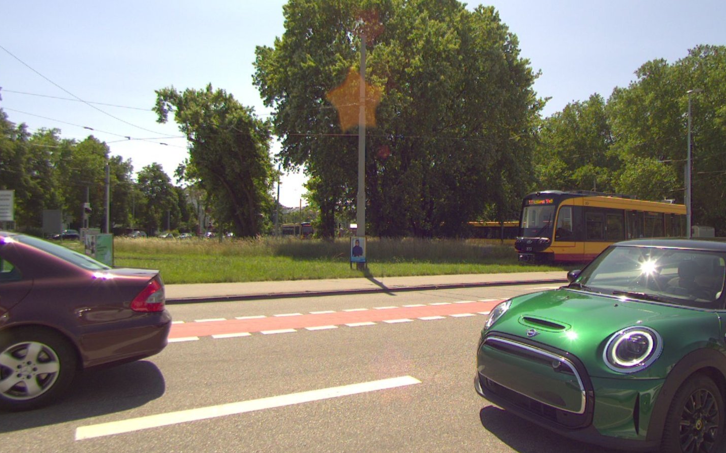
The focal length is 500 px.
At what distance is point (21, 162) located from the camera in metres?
74.5

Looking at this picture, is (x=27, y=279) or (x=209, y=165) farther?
(x=209, y=165)

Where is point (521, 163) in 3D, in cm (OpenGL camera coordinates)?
(1458, 552, -4488)

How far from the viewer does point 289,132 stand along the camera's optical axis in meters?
33.7

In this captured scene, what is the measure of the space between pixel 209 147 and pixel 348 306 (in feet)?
109

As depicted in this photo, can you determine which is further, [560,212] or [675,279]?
[560,212]

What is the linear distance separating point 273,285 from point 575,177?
233 feet

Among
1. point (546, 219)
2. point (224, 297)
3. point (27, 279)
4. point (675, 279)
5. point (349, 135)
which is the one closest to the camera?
point (27, 279)

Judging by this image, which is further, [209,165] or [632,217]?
[209,165]

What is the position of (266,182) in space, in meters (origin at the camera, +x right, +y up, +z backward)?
(-8.09, 3.55, -42.41)

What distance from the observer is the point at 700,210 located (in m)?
54.7

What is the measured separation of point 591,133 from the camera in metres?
74.2

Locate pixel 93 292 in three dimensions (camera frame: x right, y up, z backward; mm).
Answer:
(-2319, -547, -4456)

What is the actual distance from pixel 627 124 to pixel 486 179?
36086 millimetres

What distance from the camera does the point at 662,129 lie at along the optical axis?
54313 millimetres

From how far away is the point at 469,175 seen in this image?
38308mm

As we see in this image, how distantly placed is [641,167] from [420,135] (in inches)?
1309

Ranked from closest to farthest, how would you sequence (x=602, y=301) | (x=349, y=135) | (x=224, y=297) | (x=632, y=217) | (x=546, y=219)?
(x=602, y=301), (x=224, y=297), (x=546, y=219), (x=632, y=217), (x=349, y=135)

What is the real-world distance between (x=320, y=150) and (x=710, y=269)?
26514mm

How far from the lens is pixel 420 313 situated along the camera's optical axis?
352 inches

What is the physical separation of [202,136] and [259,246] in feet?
61.1

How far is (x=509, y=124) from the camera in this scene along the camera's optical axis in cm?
3554

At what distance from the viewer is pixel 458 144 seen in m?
34.8
